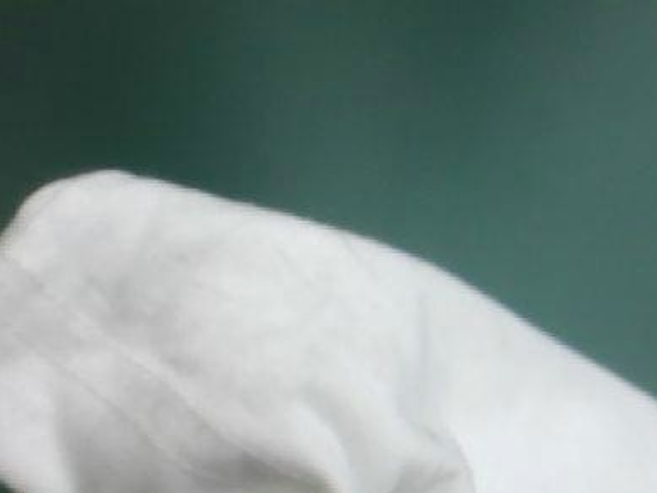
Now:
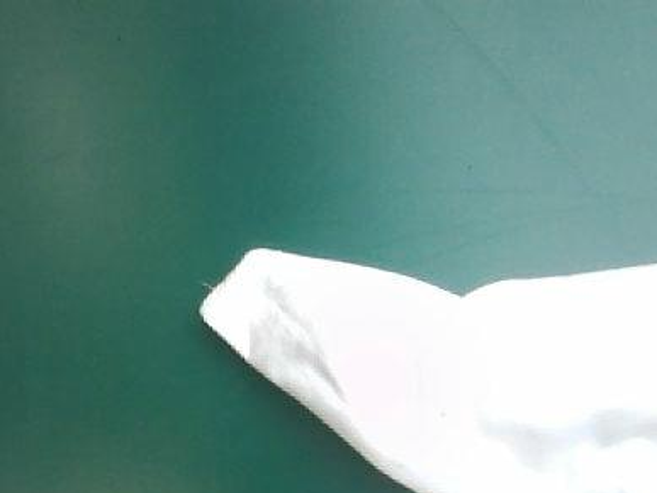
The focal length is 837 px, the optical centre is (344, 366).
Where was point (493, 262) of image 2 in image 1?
out of view
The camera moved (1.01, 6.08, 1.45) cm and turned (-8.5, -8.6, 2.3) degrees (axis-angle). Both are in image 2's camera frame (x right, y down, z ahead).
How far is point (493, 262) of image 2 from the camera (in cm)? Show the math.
Match in image 1: out of view, so can't triangulate
Depth by eye ≈ 33.6 cm
